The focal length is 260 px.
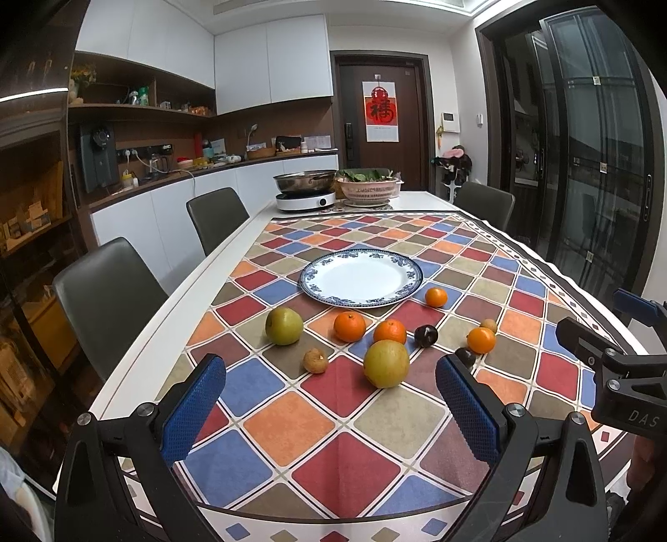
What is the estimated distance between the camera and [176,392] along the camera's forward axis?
73mm

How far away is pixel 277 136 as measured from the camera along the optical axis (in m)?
2.034

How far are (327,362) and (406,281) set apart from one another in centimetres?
21.8

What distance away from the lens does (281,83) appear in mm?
1579

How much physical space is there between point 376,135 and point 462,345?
2.487 metres

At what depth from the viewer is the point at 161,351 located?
12.14 inches

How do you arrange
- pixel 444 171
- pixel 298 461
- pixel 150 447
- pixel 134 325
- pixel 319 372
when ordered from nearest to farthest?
pixel 150 447, pixel 298 461, pixel 319 372, pixel 134 325, pixel 444 171

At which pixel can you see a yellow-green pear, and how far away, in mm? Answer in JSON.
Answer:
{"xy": [386, 364], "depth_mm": 228}

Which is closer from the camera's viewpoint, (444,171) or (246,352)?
(246,352)

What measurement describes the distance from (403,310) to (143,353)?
0.401m

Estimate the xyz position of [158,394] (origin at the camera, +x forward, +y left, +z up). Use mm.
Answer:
(236, 207, -133)

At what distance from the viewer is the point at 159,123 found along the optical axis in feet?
4.258

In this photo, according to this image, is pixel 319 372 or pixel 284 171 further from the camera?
pixel 284 171

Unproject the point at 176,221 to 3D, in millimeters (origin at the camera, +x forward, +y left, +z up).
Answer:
(1144, 808, 324)

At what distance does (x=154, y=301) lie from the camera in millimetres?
729

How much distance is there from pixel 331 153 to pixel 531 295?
1.947 metres

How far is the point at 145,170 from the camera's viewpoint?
1225mm

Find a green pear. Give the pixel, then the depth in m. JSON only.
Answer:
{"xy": [283, 325], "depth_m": 0.296}

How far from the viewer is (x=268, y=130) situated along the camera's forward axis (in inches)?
78.83

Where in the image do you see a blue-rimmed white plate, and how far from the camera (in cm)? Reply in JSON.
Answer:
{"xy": [329, 295], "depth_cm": 40.2}

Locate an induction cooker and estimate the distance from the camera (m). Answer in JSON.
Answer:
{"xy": [306, 195], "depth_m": 0.941}
